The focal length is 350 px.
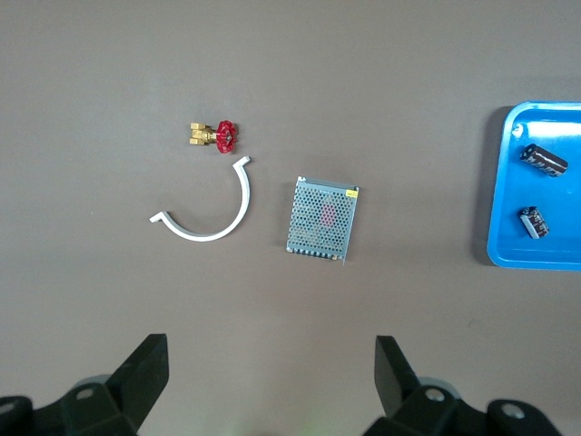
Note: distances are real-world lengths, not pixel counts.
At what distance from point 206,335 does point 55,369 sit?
1.028 feet

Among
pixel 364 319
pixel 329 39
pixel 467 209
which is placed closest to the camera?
pixel 329 39

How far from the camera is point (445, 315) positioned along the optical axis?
626mm

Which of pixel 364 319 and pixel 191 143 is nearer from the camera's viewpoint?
pixel 191 143

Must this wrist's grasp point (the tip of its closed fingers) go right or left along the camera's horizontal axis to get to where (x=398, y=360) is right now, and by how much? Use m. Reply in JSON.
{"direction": "right", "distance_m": 0.049}

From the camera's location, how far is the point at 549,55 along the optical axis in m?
0.543

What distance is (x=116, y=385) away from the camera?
0.114 metres

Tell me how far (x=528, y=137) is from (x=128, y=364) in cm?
64.7

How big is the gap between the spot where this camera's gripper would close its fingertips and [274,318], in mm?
492

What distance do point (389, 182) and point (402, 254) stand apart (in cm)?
12.8

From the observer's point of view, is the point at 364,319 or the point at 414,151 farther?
the point at 364,319

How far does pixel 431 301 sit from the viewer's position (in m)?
0.622

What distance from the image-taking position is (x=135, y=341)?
66.4 cm

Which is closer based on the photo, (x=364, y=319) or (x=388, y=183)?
(x=388, y=183)

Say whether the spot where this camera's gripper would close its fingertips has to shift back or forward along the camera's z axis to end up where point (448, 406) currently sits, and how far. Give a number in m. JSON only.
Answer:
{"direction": "back", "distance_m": 0.065}

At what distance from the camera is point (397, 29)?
54.6 cm

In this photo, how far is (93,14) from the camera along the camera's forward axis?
562mm

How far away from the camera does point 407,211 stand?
0.596 meters

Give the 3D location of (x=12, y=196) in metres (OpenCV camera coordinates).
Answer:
(-0.502, -0.045, 0.623)

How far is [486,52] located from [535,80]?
0.090m

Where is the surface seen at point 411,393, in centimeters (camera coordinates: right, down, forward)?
(3.7, 5.4, 10.9)

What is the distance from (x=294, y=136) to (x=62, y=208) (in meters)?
0.433

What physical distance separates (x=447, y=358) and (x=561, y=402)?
0.227m

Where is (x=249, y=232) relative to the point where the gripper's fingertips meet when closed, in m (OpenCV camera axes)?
(-0.067, -0.044, 0.452)

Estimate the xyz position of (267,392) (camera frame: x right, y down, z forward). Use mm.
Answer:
(-50, 327, 670)

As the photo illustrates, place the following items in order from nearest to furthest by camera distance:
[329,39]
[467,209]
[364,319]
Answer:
[329,39] < [467,209] < [364,319]

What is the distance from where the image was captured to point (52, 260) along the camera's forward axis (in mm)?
642
